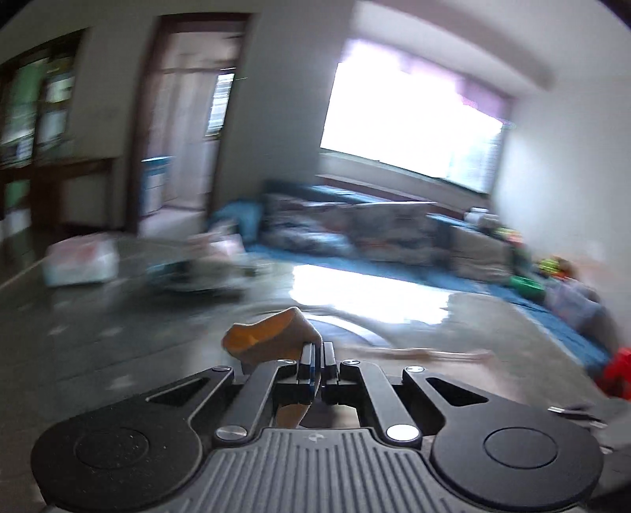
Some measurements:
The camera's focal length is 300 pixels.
How much distance separates the camera from the surface at 563,296 in m? Just the number.
1.58
Let me know the depth of the surface at 500,118. Report lengths in m. Just the number.
2.56
Depth to the surface at 532,298, please. Report lengths in m. Just the number.
1.85
Find which of the surface at 211,359 and the surface at 519,90 lies farther from the camera.
surface at 519,90
What's farther from the viewpoint: the surface at 485,373 or the surface at 410,178?
surface at 410,178
